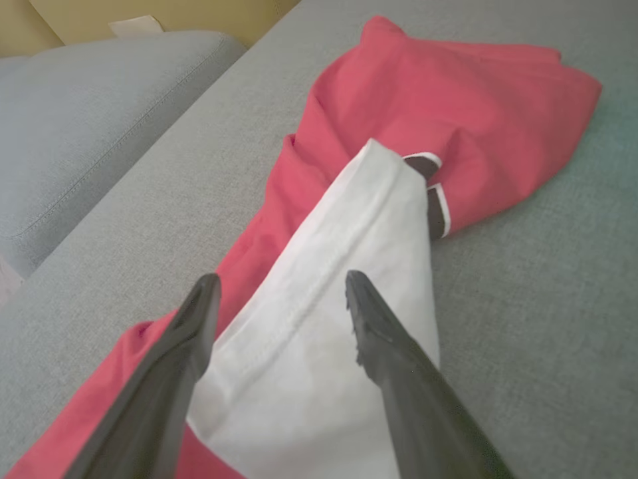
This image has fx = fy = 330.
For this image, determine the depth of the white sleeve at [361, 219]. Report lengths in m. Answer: Around 0.124 m.
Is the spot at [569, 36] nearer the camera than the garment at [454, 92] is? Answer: no
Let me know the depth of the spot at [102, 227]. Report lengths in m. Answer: Depth: 0.273 m.
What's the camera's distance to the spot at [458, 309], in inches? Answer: I'd estimate 6.2 in.
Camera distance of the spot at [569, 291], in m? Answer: It's roughly 0.156 m from the lens.
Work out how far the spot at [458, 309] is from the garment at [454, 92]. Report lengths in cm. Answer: Somewhere around 12.9 cm.
